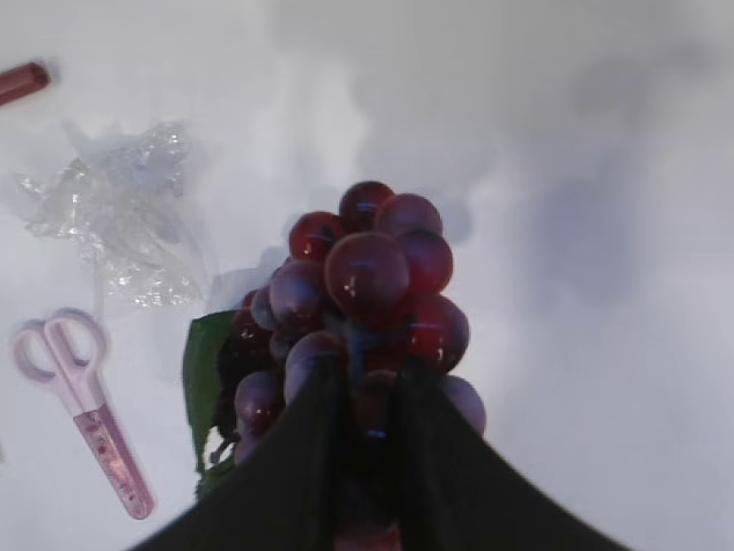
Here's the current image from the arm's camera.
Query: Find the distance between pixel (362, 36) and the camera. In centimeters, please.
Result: It's 24.1 cm away.
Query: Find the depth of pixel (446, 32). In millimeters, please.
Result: Around 235 mm.
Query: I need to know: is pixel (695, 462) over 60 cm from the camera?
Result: no
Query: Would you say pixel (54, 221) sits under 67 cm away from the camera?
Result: yes
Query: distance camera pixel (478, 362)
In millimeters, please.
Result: Pixel (478, 362) sits about 276 mm away.
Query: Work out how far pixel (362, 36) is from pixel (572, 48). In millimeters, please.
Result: 87 mm or so.
